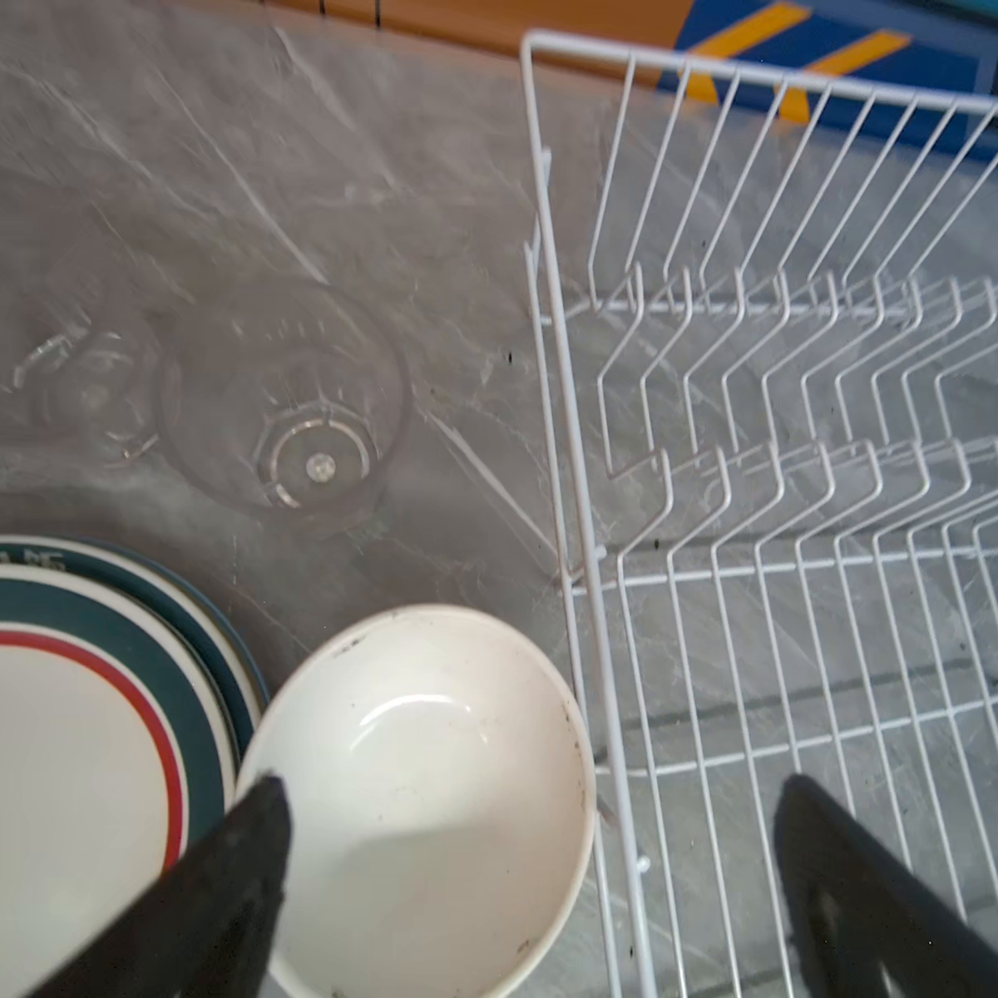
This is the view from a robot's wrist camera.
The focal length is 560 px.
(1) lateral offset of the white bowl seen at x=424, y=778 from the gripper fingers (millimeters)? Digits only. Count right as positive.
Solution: -42
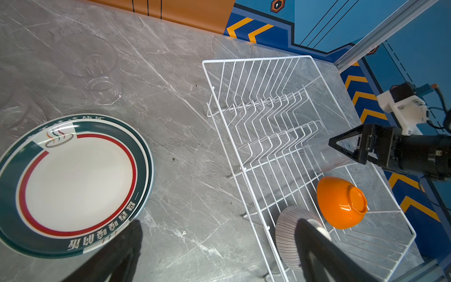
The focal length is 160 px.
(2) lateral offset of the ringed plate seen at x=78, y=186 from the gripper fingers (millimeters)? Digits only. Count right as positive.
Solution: -215
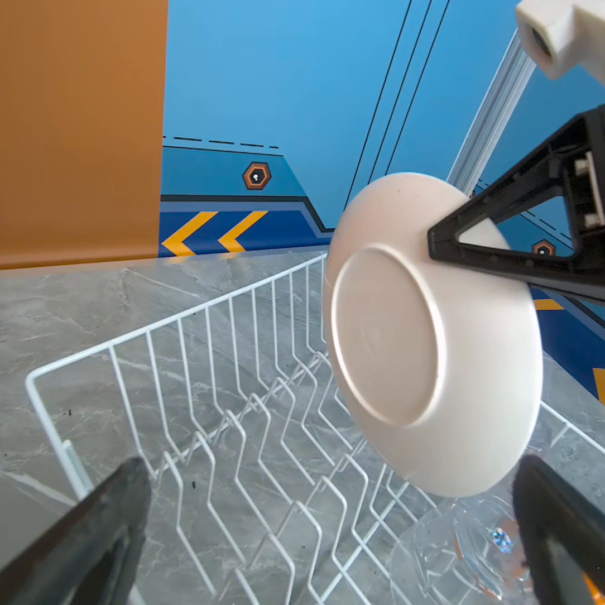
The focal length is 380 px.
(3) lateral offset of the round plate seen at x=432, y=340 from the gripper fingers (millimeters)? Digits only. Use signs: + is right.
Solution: 52
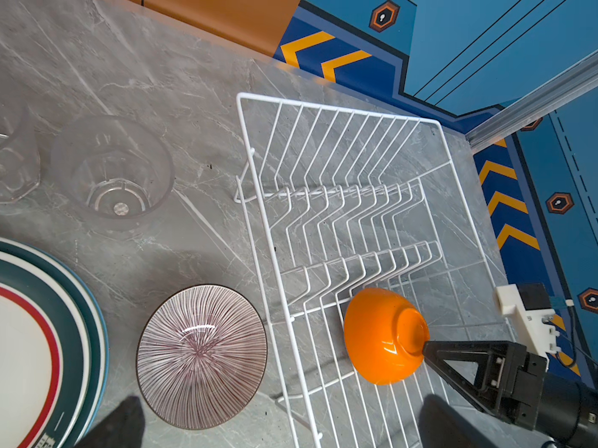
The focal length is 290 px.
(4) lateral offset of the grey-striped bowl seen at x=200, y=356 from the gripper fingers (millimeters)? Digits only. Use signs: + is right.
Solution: -83
